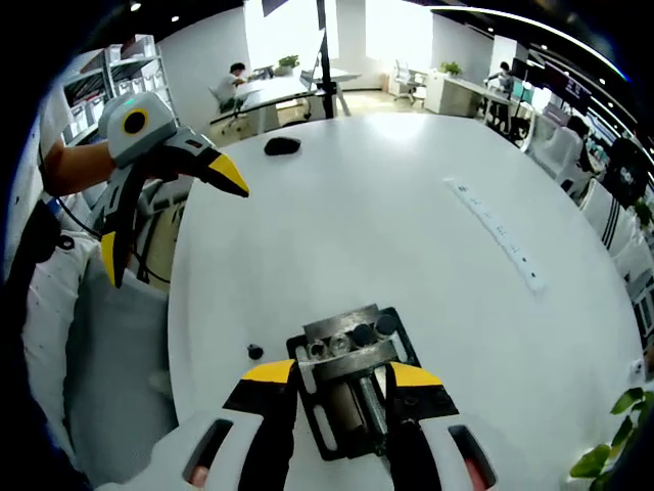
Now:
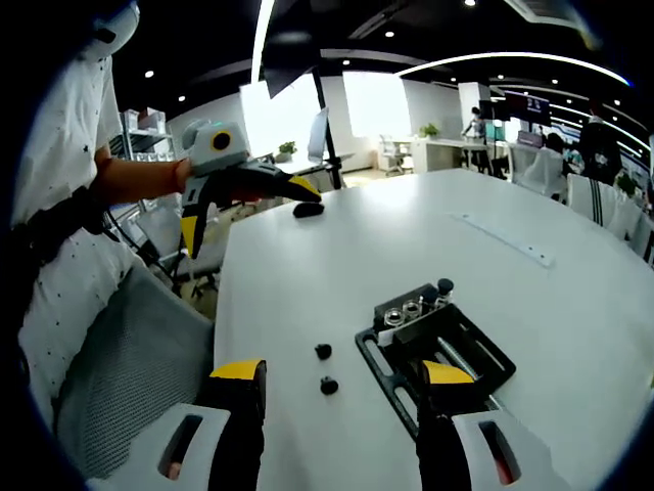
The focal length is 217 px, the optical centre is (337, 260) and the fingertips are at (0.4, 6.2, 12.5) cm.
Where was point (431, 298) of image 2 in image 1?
[363, 338]
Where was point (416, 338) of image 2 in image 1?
[334, 377]
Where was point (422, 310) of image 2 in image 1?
[350, 347]
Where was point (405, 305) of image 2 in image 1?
[335, 334]
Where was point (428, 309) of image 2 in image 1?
[357, 347]
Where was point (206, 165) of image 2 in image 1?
[127, 152]
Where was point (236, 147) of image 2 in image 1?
[154, 125]
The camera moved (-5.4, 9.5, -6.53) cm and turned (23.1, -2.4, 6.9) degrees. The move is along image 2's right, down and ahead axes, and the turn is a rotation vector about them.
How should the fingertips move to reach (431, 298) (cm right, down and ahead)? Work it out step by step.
Same point in image 1: (363, 338)
Lens distortion: small
Corrected for the turn = (363, 338) rotated by (-23.1, 2.4, -6.9) degrees = (399, 456)
Shift in y = 456 - 298 = 158 px
Pixels from centre = 456 - 260 = 196 px
Depth = (focal length × move down - pixels from centre × move ahead) / shift = (217 × 9.5 - 196 × (-6.53)) / 158 = (2061.5 - (-1279.88)) / 158 = 3341.38 / 158 = 21.1 cm
Right of the camera ≈ 10.0 cm
Down from the camera ≈ 4.0 cm
From the fingertips = (right, down, depth) - fingertips = (10.0, 4.0, 21.1) - (0.4, 6.2, 12.5) = (9.6, -2.2, 8.6) cm
Between the fingers? no
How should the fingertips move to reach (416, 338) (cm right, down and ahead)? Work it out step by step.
Same point in image 1: (334, 377)
Lens distortion: small
Corrected for the turn = (334, 377) rotated by (-23.1, 2.4, -6.9) degrees = (371, 531)
Shift in y = 531 - 338 = 193 px
Pixels from centre = 531 - 260 = 271 px
Depth = (focal length × move down - pixels from centre × move ahead) / shift = (217 × 9.5 - 271 × (-6.53)) / 193 = (2061.5 - (-1769.63)) / 193 = 3831.13 / 193 = 19.9 cm
Right of the camera ≈ 8.0 cm
Down from the camera ≈ 7.8 cm
From the fingertips = (right, down, depth) - fingertips = (8.0, 7.8, 19.9) - (0.4, 6.2, 12.5) = (7.6, 1.6, 7.4) cm
Between the fingers? no
